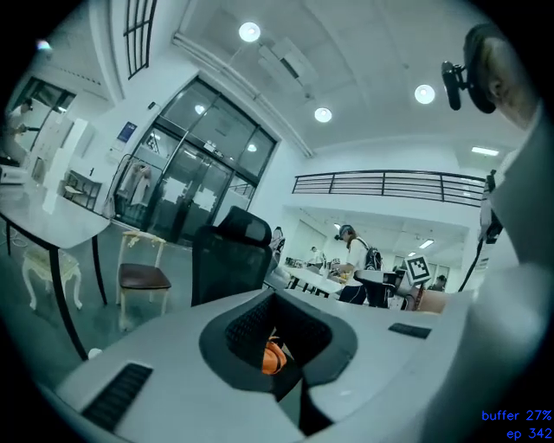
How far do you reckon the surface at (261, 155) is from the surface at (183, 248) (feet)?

13.1 feet

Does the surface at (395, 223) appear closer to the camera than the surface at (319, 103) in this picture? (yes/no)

yes

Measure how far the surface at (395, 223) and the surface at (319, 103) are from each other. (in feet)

15.1 feet

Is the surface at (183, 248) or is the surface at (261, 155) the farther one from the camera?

the surface at (261, 155)

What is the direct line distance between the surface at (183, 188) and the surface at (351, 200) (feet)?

14.7 feet

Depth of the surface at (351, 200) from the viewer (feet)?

10.8 feet

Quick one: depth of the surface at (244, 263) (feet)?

2.4 feet

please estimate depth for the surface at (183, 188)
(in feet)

9.6 feet

